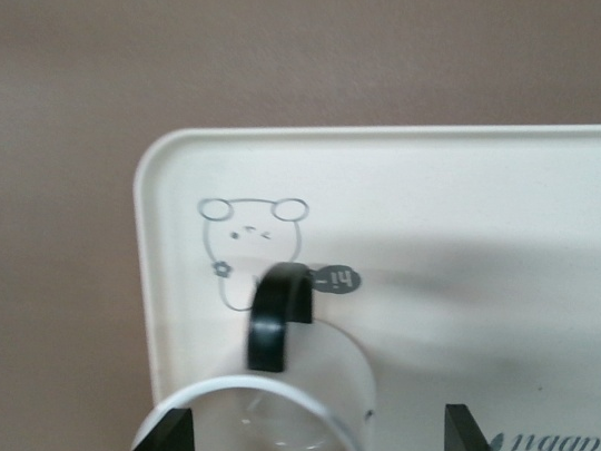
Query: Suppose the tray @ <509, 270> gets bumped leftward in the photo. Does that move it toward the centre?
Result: yes
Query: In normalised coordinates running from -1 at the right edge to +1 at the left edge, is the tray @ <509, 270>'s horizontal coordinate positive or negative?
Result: negative
